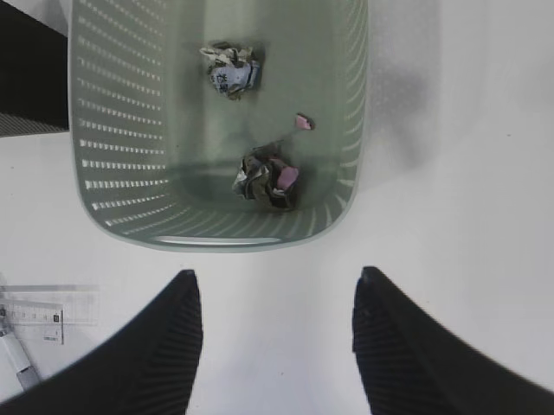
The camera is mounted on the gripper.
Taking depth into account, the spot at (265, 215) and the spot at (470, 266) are 5 in apart.
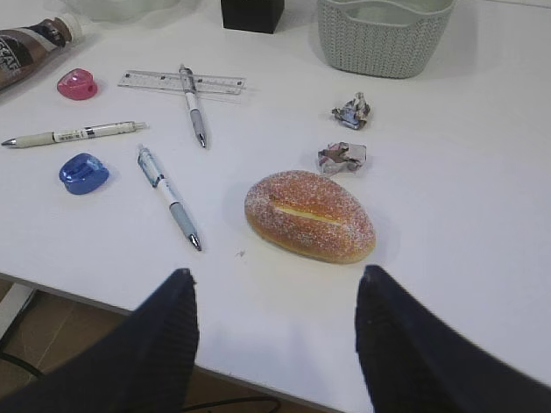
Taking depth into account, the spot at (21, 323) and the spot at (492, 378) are 50 in apart.
